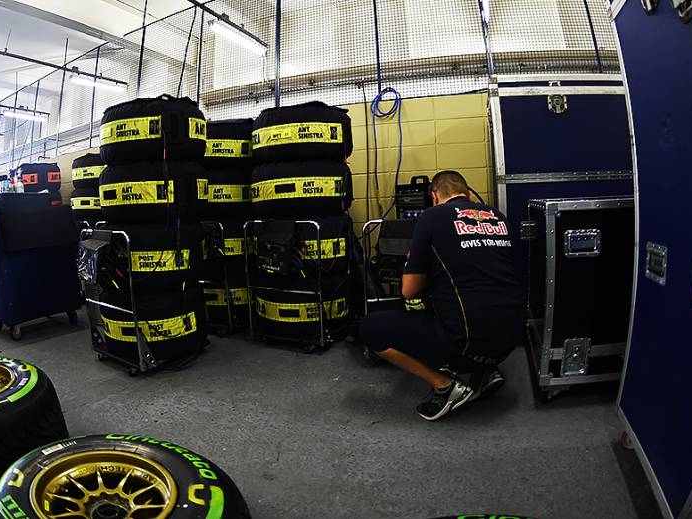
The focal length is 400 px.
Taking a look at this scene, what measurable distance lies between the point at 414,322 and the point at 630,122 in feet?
3.98

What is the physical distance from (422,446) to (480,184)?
3.10 m

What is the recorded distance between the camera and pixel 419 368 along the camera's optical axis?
202cm

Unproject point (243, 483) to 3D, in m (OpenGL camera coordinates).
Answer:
(-0.39, -0.85, -1.51)

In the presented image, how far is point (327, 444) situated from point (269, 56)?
6667 millimetres

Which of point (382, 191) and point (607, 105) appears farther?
point (382, 191)

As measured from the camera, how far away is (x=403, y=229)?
8.77ft

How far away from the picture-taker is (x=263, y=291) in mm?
2996

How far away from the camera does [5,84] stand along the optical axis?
11562 millimetres

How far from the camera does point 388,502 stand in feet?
4.54

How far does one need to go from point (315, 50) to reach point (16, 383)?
19.6 feet

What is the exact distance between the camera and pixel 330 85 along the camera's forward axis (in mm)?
5920

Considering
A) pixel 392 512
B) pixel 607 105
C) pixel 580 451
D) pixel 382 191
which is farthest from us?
pixel 382 191

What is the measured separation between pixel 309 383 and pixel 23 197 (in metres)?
2.92

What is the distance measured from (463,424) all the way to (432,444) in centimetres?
24

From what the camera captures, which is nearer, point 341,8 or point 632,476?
point 632,476

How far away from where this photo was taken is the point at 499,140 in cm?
283

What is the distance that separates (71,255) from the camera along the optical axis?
3.56 m

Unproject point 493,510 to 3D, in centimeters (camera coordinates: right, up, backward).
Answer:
(50, -85, -132)

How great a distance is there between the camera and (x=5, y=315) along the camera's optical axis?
328 centimetres

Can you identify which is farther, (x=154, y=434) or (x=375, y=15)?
(x=375, y=15)

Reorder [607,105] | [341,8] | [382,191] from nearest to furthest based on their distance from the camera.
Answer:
1. [607,105]
2. [382,191]
3. [341,8]

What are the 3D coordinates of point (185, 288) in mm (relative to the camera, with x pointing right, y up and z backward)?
(-1048, -192, -2614)
